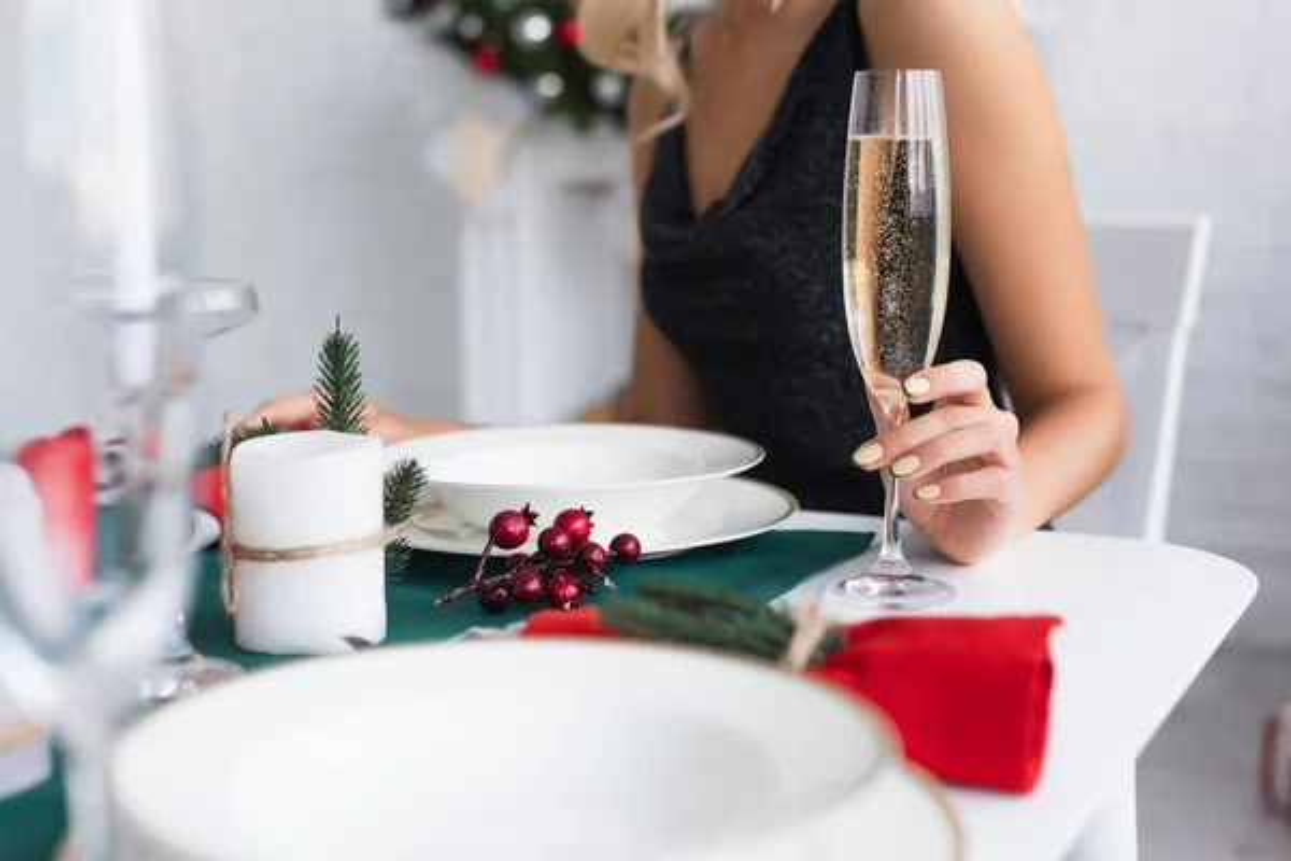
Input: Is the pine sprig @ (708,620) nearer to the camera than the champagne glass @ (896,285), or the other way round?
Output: the pine sprig
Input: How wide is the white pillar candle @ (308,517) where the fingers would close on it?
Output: 6.4 centimetres
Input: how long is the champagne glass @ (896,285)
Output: 25.2 centimetres
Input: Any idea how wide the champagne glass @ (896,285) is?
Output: 4.8 centimetres
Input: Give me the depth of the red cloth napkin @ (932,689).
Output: 91.6 centimetres
